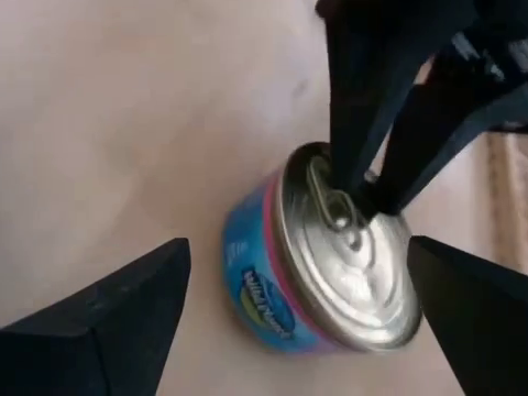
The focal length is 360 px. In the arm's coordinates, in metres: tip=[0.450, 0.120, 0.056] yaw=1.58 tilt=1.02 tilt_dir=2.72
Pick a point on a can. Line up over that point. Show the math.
Can: pixel (321, 292)
Spot straight below the gripper: (272, 269)
Error right in the picture ≈ 0.013 m
Error up in the picture ≈ -0.007 m
Picture right, in the arm's axes = (cos(yaw), sin(yaw)) = (cos(1.58), sin(1.58)) = (-0.009, 1.000)
Picture up, in the arm's axes = (-sin(yaw), cos(yaw)) = (-1.000, -0.009)
Move = error right · picture right + error up · picture up = 0.013 · (-0.009, 1.000) + (-0.007) · (-1.000, -0.009) = (0.007, 0.013) m
Target = tip + move = (0.450, 0.120) + (0.007, 0.013) = (0.457, 0.133) m
Length of the move = √(0.007² + 0.013²) = 0.015 m
Lined up before moving (within 0.02 m)? 0.015 < 0.02, so yes
